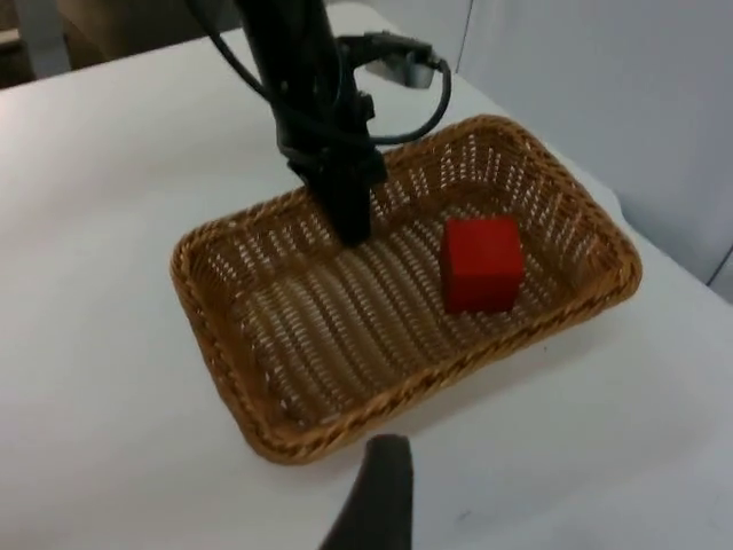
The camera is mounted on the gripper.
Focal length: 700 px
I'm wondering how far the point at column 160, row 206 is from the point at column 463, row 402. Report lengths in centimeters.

35.2 centimeters

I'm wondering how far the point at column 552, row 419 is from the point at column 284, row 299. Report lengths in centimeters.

24.6 centimeters

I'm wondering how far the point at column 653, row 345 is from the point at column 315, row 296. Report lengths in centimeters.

31.1 centimeters

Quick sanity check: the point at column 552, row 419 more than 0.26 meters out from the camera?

Yes

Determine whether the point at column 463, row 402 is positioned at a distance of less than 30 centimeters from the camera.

No

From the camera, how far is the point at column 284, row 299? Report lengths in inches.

23.8 inches

